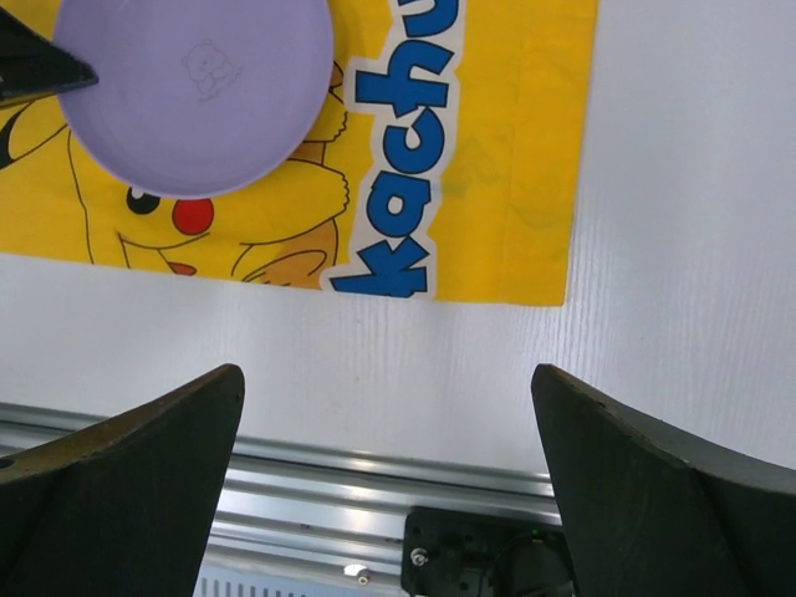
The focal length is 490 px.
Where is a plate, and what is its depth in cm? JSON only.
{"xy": [193, 87], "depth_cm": 36.1}
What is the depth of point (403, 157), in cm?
35.0
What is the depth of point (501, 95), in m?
0.336
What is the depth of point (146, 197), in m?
0.382
